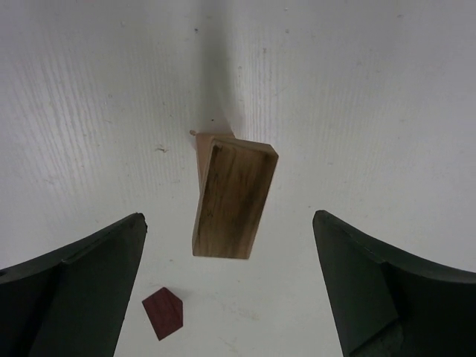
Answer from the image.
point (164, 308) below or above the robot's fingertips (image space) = Below.
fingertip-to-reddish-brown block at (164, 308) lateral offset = 3 in left.
